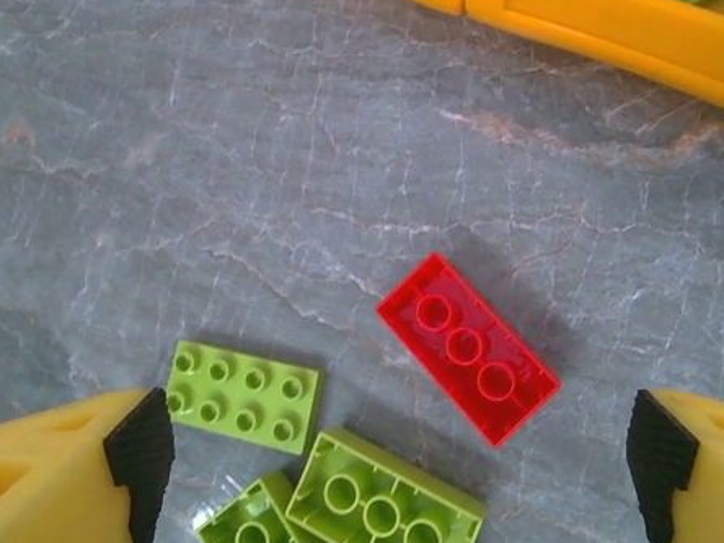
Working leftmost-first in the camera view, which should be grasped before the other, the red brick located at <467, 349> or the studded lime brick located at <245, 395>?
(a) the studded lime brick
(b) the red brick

a

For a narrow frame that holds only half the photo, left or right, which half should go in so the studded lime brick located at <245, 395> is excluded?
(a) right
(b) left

a

